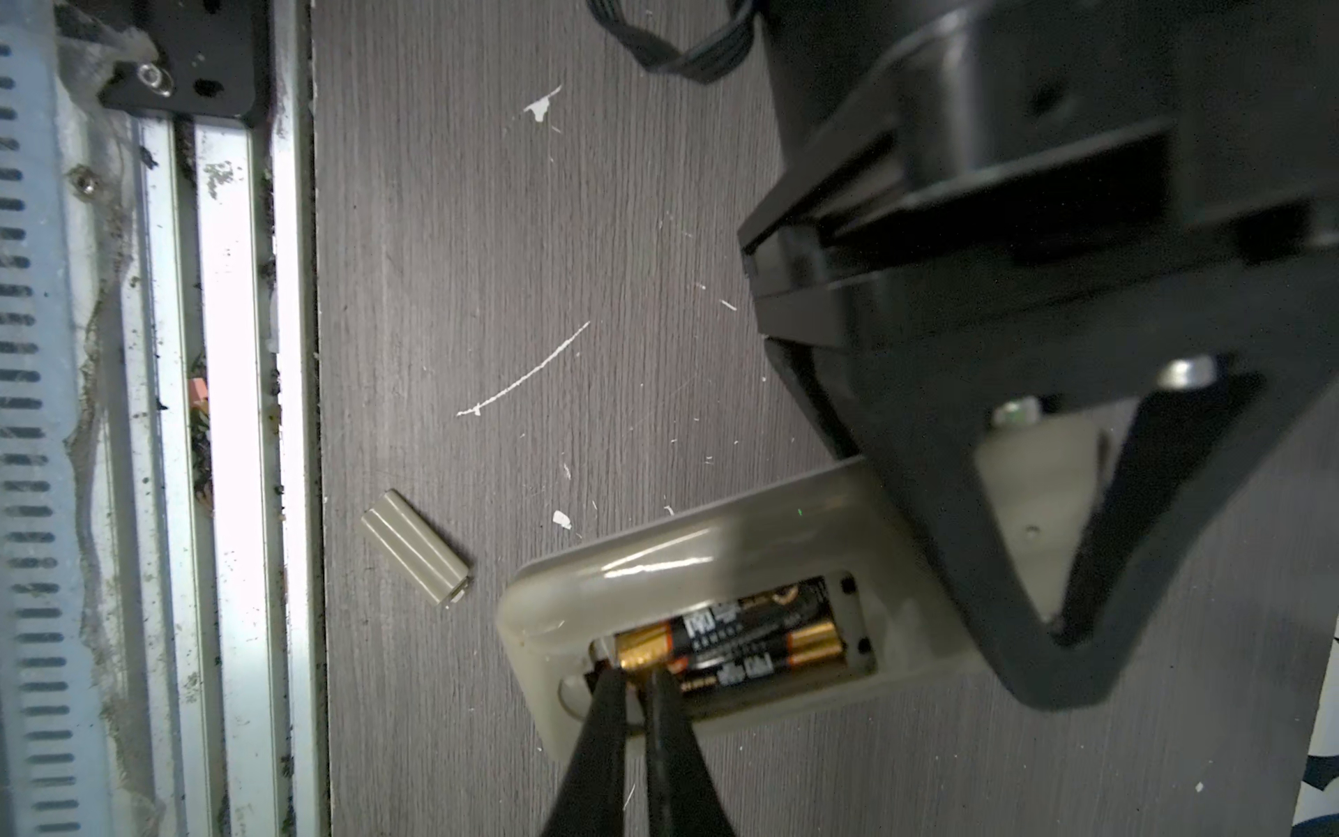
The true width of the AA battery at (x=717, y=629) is one centimetre.
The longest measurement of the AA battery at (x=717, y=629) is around five centimetres.
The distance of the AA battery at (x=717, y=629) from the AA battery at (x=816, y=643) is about two centimetres.
